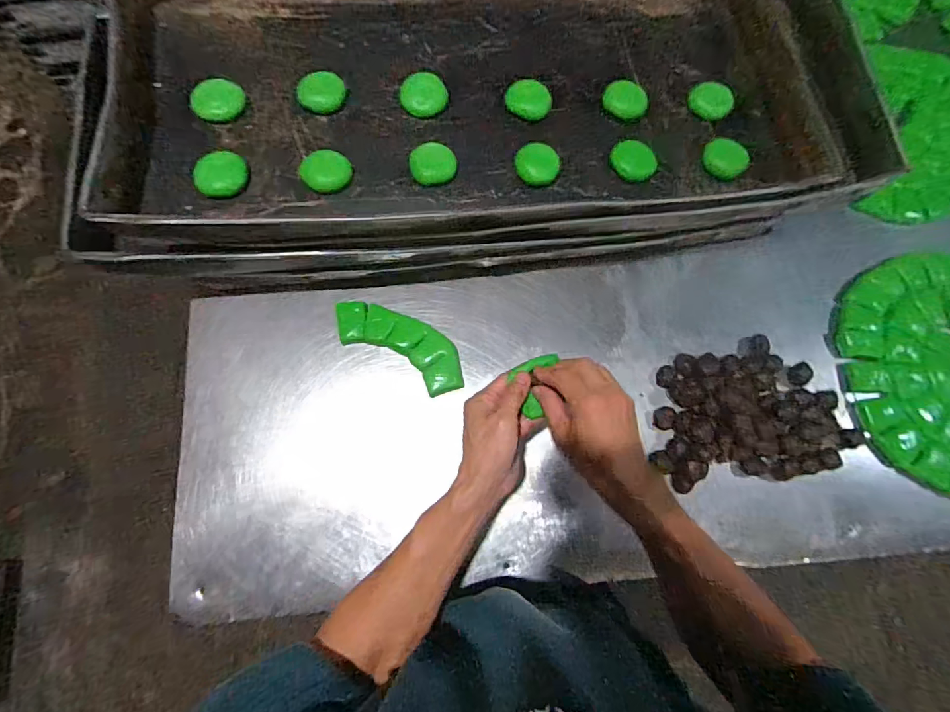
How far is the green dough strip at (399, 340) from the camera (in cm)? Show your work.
Edges: (335, 308), (464, 385)
True size ≈ 19.8 cm
Apparent size = √((464 - 335)² + (385 - 308)²) = 150 px
Focal length ≈ 450 px
Depth = focal length · true size / apparent size = 450 · 19.8 / 150 = 59.4 cm
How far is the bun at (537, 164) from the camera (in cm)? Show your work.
Edges: (513, 163), (561, 163)
True size ≈ 5.7 cm
Apparent size = 561 - 513 = 48 px
Depth = focal length · true size / apparent size = 450 · 5.7 / 48 = 53.4 cm
